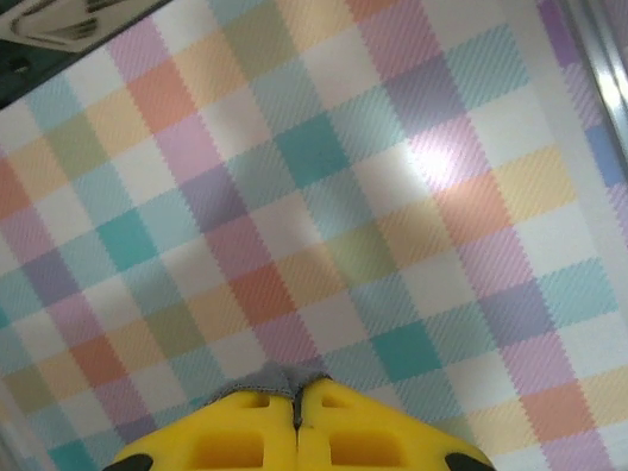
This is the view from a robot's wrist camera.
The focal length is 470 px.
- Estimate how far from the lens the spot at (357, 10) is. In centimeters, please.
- The camera is separated from the spot at (357, 10) by 63.6 centimeters.
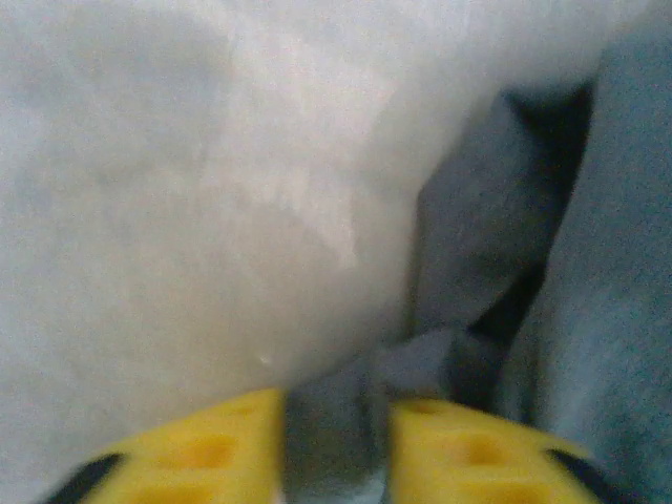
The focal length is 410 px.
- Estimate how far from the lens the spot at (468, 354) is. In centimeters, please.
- The camera is separated from the spot at (468, 354) by 8.3 centimeters.
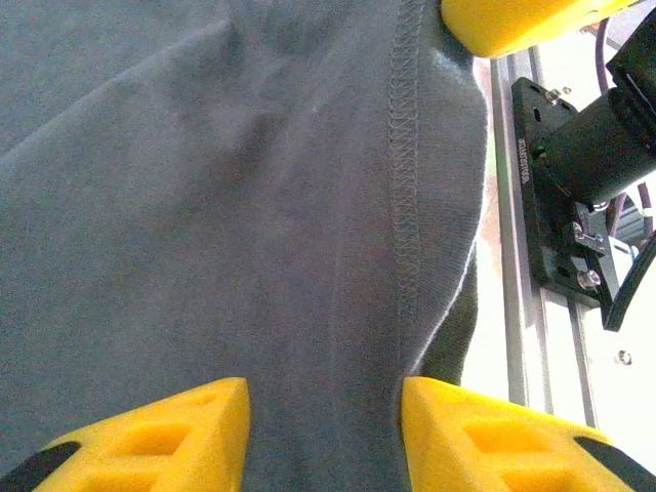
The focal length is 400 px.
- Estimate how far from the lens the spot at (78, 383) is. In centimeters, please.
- The camera is separated from the spot at (78, 383) by 12.9 centimeters.
